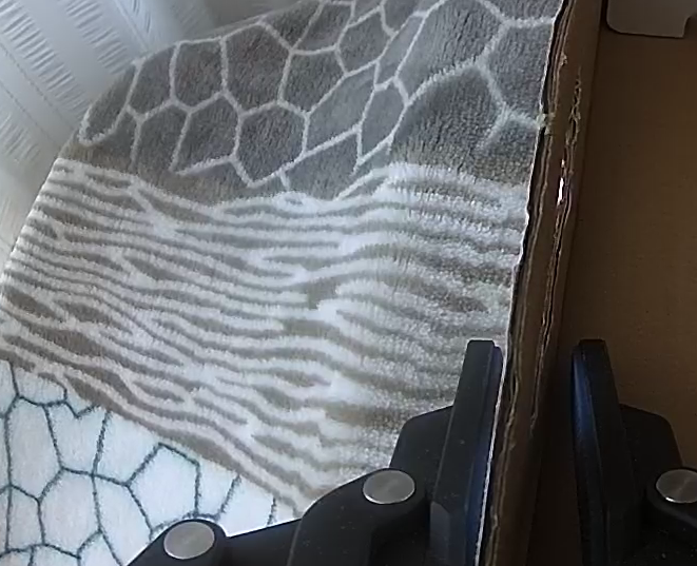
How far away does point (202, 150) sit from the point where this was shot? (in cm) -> Looks like 24.8 centimetres.
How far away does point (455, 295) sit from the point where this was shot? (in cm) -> Looks like 14.3 centimetres.
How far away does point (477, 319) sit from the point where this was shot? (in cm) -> Looks like 14.0 centimetres.
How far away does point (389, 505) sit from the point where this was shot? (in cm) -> Looks like 7.9 centimetres.
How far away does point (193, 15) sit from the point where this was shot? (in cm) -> Looks like 33.2 centimetres.
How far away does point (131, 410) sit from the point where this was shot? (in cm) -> Looks like 22.2 centimetres.
